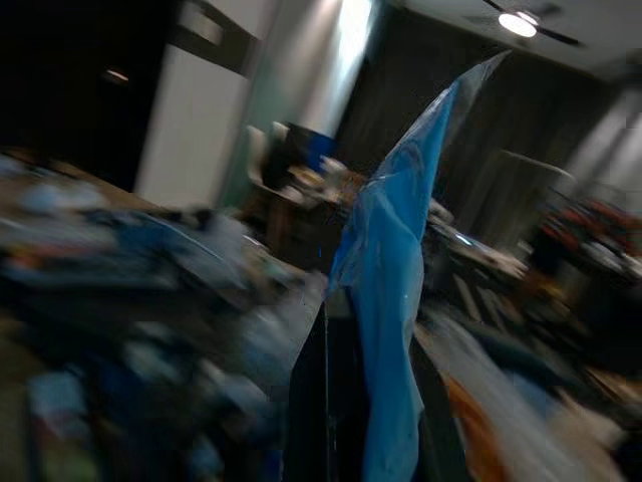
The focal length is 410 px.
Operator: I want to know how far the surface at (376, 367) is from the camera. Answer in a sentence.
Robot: Looking through the camera, the surface at (376, 367) is about 67 mm away.
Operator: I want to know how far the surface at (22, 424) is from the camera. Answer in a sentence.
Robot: Looking through the camera, the surface at (22, 424) is about 285 mm away.
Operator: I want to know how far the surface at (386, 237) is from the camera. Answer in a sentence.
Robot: Looking through the camera, the surface at (386, 237) is about 82 mm away.
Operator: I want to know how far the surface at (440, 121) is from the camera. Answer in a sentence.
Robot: Looking through the camera, the surface at (440, 121) is about 93 mm away.
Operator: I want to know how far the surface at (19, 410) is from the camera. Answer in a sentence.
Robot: Looking through the camera, the surface at (19, 410) is about 294 mm away.
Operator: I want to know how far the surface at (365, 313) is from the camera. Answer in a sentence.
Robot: Looking through the camera, the surface at (365, 313) is about 75 mm away.
